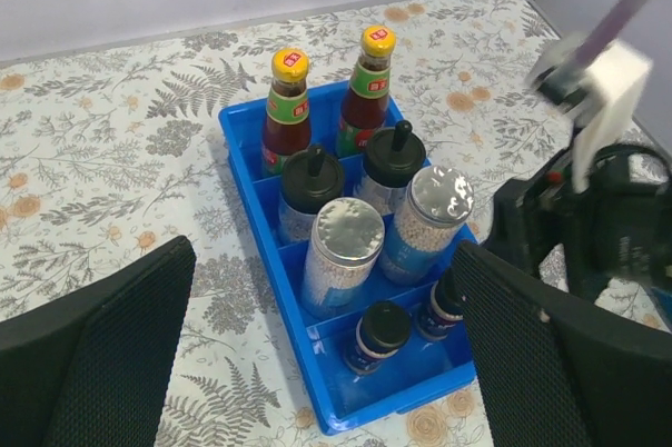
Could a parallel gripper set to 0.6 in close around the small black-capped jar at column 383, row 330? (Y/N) N
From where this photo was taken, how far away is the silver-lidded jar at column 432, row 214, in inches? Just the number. 15.7
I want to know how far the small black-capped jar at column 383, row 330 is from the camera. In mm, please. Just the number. 387
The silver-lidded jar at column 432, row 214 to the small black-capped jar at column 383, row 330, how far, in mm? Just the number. 104
